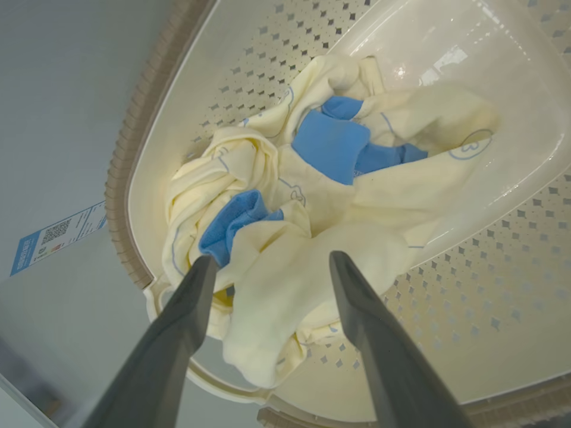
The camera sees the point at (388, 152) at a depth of 9.0 inches.
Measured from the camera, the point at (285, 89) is 9.5 inches away.
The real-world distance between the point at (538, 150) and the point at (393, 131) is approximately 4.8 inches.
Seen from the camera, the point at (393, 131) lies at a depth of 9.0 inches.
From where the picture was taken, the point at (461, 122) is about 8.7 inches away.
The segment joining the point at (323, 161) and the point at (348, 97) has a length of 2.1 inches.
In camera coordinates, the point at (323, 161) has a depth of 8.6 inches.
